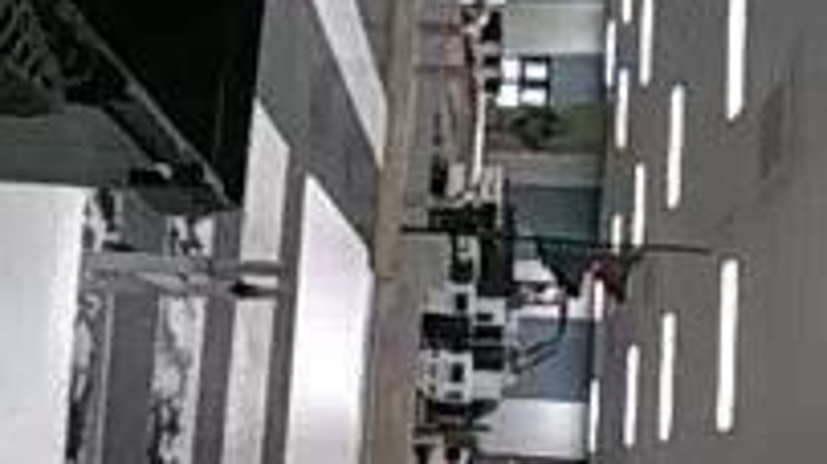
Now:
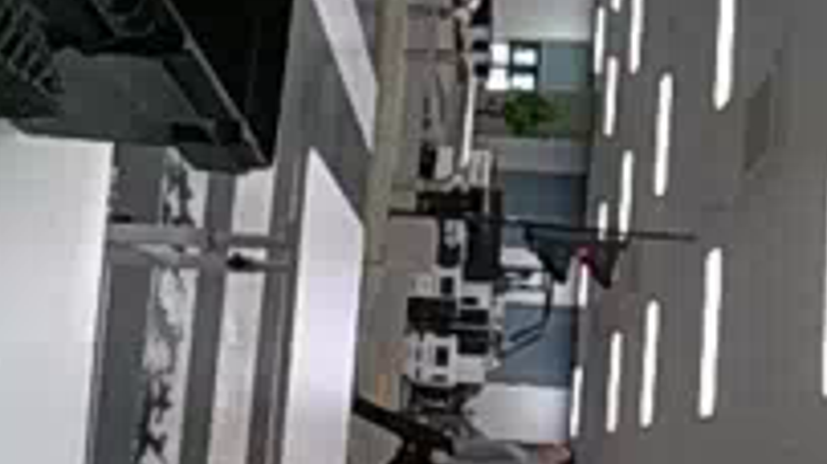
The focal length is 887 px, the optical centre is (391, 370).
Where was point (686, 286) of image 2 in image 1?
[702, 299]
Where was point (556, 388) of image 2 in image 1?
[572, 402]
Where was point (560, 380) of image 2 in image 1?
[576, 394]
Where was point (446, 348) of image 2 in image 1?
[461, 364]
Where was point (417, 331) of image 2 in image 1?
[432, 348]
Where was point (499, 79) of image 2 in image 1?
[510, 94]
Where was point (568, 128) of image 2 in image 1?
[581, 141]
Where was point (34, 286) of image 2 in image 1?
out of view
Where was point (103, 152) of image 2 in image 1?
[75, 193]
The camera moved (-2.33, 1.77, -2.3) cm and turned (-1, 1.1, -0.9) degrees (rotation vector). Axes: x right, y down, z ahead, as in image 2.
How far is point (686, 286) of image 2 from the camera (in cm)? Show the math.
In image 1: (702, 299)
Lens distortion: small
With the camera's turn undone = (702, 299) rotated by (1, -1.1, 0.9) degrees = (685, 289)
Parallax in y = 289 - 286 = 3 px, too small to triangulate
Depth by eye: about 766.1 cm
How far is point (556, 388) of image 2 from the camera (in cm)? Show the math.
In image 1: (572, 402)
Lens distortion: small
With the camera's turn undone = (572, 402) rotated by (1, -1.1, 0.9) degrees = (554, 389)
Parallax in x = 554 - 556 = -2 px, too small to triangulate
Depth by eye: about 1341.7 cm
